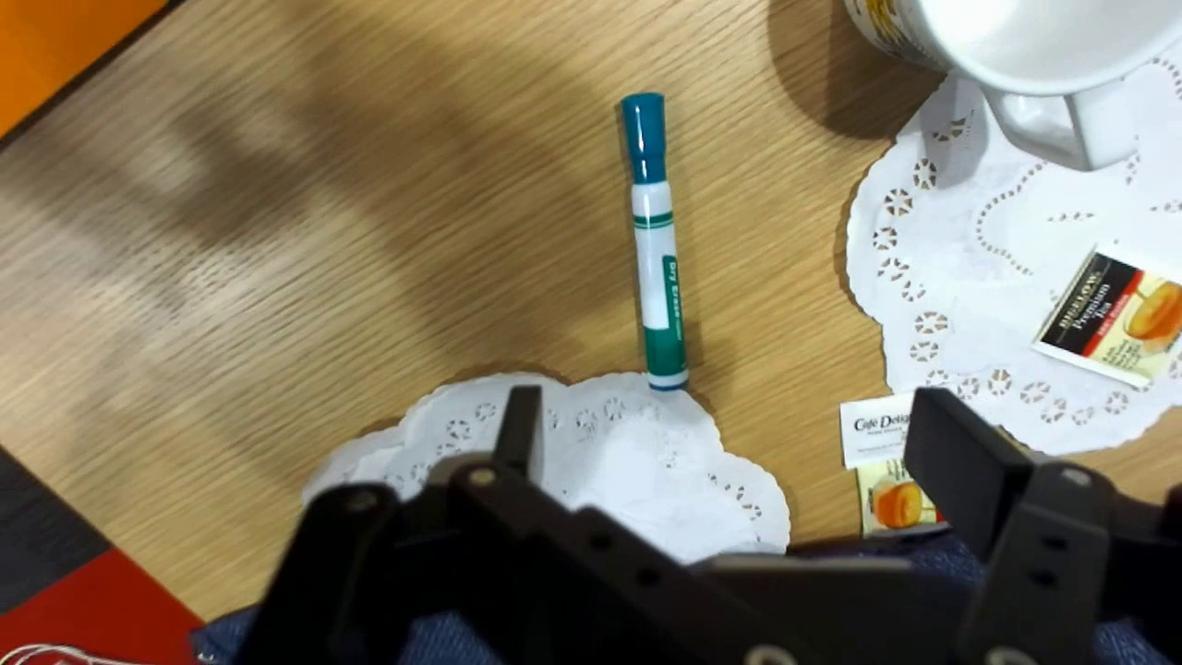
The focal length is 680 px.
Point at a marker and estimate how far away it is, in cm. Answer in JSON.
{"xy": [656, 244], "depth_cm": 28.8}
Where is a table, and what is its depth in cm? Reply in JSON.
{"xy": [776, 259], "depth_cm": 30.7}
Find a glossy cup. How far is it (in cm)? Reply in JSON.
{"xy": [1039, 59], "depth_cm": 21.2}
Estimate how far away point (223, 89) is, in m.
0.28
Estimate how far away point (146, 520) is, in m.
0.36
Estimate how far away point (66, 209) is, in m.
0.29
